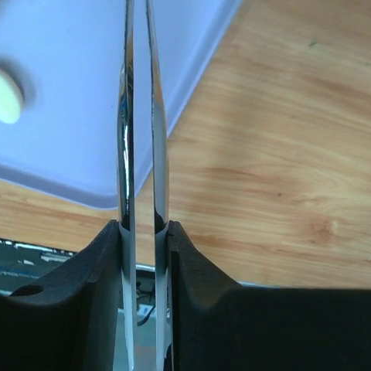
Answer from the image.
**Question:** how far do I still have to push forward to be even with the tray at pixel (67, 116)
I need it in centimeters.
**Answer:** 11.9 cm.

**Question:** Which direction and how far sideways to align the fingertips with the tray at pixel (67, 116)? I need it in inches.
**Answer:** 2.5 in to the left.

